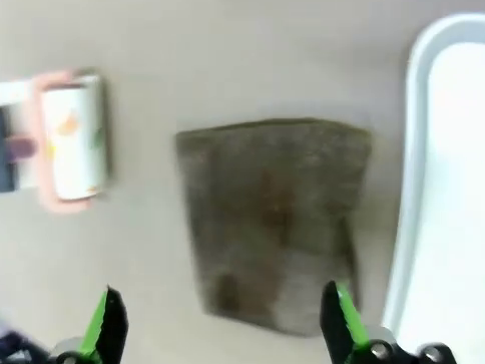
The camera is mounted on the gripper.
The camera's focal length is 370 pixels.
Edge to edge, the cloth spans fourteen centimetres.
